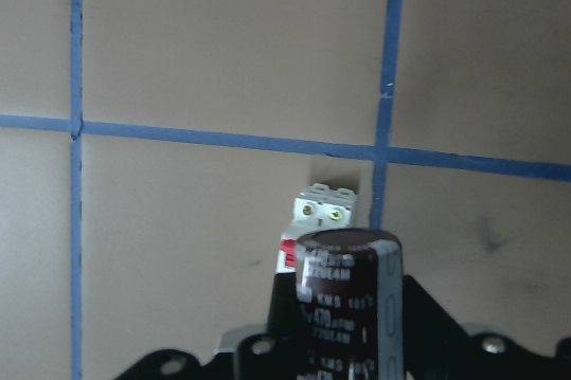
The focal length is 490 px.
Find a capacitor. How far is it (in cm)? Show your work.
Location: (349, 268)
Opposite edges: (299, 306), (402, 303)
Span in the image = √((402 − 299)² + (306 − 303)²) = 103 px
Actual span ≈ 2.9 cm
Depth = focal length × actual span ÷ span in the image = 490 × 2.9 ÷ 103 = 13.8 cm
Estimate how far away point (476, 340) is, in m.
0.113
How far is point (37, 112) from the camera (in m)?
0.388
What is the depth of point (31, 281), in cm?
40.8
